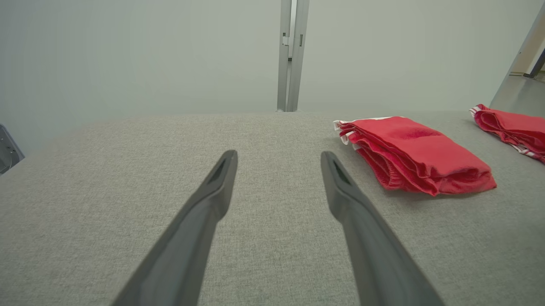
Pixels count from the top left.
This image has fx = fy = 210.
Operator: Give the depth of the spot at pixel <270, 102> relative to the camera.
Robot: 78.6 cm
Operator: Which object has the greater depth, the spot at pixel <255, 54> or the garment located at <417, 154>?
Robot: the spot at pixel <255, 54>
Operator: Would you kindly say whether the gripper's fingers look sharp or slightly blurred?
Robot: Slightly blurred
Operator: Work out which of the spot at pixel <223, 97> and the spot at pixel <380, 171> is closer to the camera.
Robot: the spot at pixel <380, 171>
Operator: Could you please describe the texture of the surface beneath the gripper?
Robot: Fine, speckled grey texture
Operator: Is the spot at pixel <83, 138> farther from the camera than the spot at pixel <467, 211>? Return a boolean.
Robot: true
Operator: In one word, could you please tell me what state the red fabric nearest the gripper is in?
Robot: Folded
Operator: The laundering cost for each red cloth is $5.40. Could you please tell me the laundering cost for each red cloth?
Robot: $5.40 per cloth
